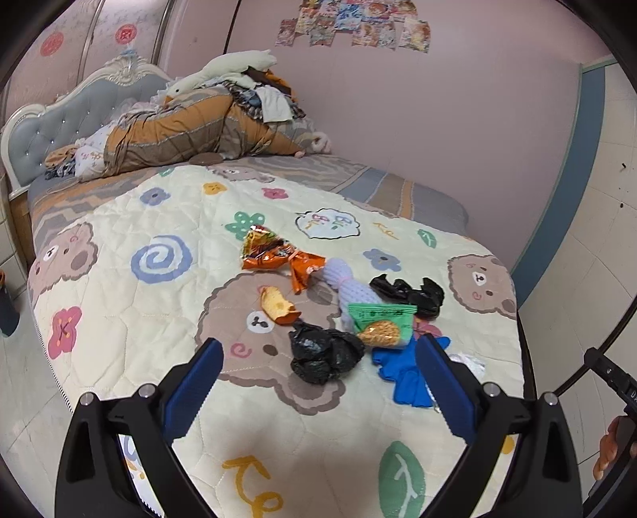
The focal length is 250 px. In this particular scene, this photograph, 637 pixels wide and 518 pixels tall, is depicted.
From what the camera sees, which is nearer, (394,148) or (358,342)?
(358,342)

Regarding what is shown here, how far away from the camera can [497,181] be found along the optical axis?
1.248 m

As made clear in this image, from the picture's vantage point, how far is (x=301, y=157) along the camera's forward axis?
1.416 m

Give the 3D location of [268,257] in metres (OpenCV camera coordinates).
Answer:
(-0.076, -0.021, 0.369)

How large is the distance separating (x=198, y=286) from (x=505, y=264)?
196.2 centimetres

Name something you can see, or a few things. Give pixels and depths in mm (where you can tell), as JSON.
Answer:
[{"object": "green snack packet", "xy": [382, 323], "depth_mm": 270}, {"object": "orange snack wrapper", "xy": [275, 255], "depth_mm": 371}, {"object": "bear-print quilt", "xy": [167, 318], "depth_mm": 261}, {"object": "small yellow wrapper", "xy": [276, 305], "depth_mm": 325}, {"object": "lilac foam net", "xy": [346, 285]}, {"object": "crumpled black bag", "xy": [325, 352], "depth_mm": 221}]

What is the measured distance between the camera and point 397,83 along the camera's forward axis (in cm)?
123.1

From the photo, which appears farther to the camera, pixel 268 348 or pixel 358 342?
pixel 268 348

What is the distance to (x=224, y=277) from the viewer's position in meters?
0.355

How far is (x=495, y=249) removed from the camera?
4.810 feet

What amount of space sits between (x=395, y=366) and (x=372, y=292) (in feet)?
0.333

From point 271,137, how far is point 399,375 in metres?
1.294

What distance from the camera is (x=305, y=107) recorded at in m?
1.573

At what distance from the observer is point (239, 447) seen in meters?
0.162

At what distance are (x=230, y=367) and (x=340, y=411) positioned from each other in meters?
0.122

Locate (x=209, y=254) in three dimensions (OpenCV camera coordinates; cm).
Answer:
(-18.7, -2.8, 38.8)

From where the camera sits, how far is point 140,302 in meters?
0.261

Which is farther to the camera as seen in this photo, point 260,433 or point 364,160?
point 364,160
